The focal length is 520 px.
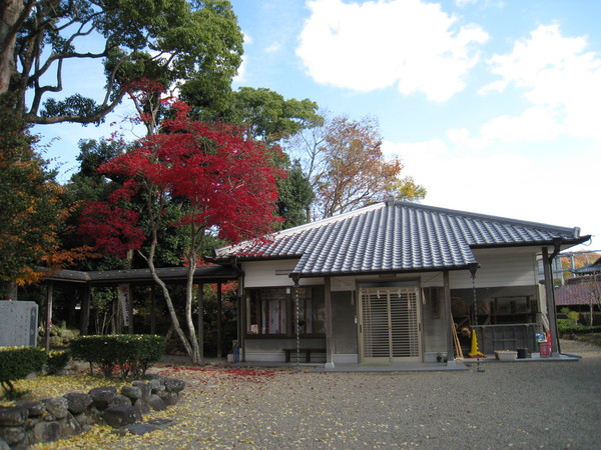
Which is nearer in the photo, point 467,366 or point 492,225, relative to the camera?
point 467,366

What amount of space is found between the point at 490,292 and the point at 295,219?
1260cm

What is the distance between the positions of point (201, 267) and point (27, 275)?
16.1 feet

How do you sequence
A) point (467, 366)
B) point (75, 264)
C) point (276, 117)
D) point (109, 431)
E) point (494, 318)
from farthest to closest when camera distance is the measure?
point (276, 117) > point (75, 264) > point (494, 318) > point (467, 366) > point (109, 431)

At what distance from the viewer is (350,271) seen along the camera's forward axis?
13.2 metres

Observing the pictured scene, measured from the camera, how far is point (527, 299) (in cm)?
1483

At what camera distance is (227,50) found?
19750 mm

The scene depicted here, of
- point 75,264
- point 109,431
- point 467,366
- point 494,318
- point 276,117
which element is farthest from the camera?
point 276,117

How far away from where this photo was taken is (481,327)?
14.1 m

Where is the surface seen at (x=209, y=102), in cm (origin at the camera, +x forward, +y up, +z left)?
(2358, 560, 414)

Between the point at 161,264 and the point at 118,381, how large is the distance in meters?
11.6

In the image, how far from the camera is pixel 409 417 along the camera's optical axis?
720cm

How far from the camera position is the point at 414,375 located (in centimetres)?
1165

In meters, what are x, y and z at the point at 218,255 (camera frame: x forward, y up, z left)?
(15.45, -0.91, 2.44)

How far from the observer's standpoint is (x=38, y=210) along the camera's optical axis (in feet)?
37.3

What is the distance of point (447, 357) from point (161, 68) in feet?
48.2

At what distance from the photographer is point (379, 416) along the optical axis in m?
7.33

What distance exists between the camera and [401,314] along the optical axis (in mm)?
13695

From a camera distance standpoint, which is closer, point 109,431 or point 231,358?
point 109,431

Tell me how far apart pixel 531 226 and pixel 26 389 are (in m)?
12.7

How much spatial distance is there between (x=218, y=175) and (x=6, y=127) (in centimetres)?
521

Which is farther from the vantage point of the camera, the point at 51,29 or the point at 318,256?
the point at 51,29

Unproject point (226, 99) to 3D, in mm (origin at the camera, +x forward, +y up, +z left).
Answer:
(22969, 5587, 3272)
